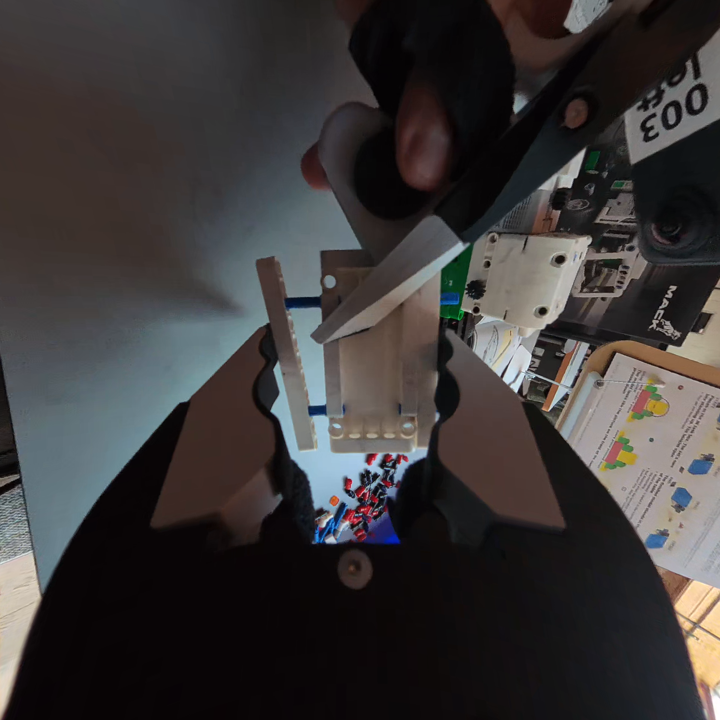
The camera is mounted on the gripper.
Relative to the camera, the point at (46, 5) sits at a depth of 7.9 cm.
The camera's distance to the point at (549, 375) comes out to 173.0 cm.
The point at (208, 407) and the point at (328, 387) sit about 5.2 cm from each other.
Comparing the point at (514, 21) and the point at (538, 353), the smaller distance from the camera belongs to the point at (514, 21).
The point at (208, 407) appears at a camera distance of 8.8 cm.
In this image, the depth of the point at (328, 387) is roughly 13.0 cm.
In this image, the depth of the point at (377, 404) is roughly 13.5 cm.
